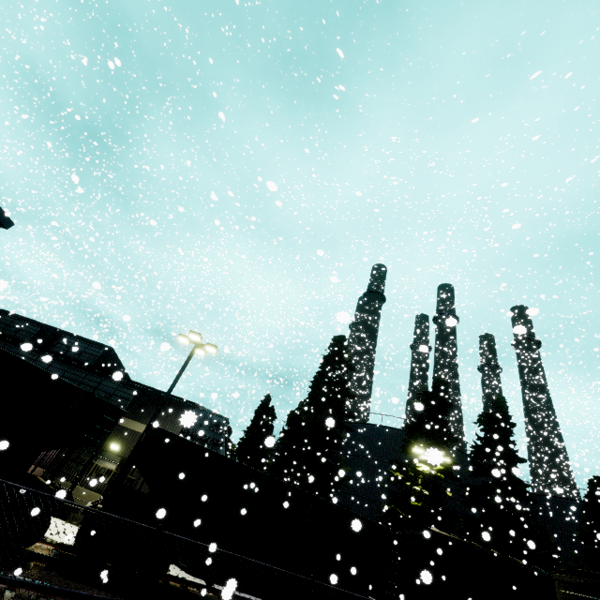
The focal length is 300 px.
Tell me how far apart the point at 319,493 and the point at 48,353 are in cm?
2299

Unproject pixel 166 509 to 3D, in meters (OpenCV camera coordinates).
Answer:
(-4.61, 7.22, 10.34)

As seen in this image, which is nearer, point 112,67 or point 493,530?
point 112,67

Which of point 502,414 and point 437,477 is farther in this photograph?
point 502,414

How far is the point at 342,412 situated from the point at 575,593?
16142mm

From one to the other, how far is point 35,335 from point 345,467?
93.3 feet

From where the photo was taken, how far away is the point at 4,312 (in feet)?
85.4

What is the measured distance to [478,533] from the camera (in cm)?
1969

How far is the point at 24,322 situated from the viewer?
25.8 meters

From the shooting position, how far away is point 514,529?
2127 centimetres

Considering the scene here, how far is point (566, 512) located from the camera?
95.0 feet

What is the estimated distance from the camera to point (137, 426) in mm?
19094

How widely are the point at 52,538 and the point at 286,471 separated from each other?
13592mm

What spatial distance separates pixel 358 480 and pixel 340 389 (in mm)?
7906

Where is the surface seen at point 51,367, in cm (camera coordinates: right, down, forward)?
(-1731, 466, 2086)

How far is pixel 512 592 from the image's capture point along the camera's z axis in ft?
44.0

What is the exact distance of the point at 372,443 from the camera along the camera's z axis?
2795 cm

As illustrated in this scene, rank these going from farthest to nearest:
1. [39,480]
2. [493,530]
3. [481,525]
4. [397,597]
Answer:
[493,530]
[481,525]
[397,597]
[39,480]

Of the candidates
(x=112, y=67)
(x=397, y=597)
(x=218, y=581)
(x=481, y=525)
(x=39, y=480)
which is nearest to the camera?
(x=112, y=67)

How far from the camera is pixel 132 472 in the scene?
1770 centimetres

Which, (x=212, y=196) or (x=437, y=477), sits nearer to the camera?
(x=212, y=196)

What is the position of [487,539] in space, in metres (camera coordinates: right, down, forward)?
(4.42, 5.63, 7.05)

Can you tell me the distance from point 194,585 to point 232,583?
1155 cm
